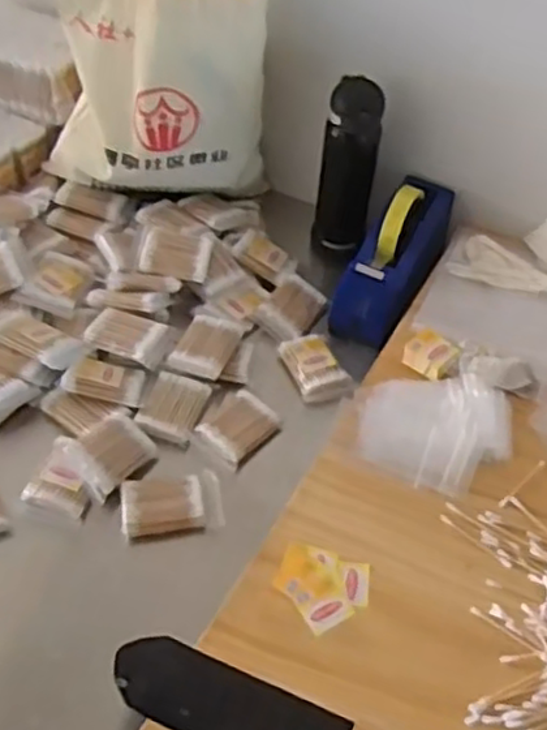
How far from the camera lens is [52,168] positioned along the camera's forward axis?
102.3 cm

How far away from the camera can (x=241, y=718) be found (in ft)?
1.909

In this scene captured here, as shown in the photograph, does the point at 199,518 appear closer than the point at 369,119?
Yes

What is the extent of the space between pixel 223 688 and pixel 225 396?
0.339 meters

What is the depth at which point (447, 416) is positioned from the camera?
29.85 inches

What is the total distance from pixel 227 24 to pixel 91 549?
1.810ft

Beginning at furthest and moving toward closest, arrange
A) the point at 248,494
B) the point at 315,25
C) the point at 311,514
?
the point at 315,25
the point at 248,494
the point at 311,514

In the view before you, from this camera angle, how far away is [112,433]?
776 millimetres

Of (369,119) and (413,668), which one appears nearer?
(413,668)

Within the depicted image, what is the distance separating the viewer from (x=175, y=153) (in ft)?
3.111

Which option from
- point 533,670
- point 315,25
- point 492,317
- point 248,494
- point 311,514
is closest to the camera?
point 533,670

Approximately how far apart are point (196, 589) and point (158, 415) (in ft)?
0.591

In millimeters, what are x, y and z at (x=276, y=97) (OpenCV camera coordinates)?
(6, -339, 1048)

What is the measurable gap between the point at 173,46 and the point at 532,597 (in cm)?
64.1

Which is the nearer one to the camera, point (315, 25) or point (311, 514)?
point (311, 514)

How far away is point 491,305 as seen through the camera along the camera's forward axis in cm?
87.9

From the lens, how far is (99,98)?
0.936m

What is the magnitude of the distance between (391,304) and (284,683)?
43.2cm

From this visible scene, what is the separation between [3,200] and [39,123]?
0.518 feet

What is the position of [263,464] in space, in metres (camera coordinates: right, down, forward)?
(-0.009, 0.101, 0.808)

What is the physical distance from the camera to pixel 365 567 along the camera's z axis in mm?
666

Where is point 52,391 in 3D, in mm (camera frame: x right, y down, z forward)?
(-219, 28, 815)

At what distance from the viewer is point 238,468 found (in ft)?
2.581
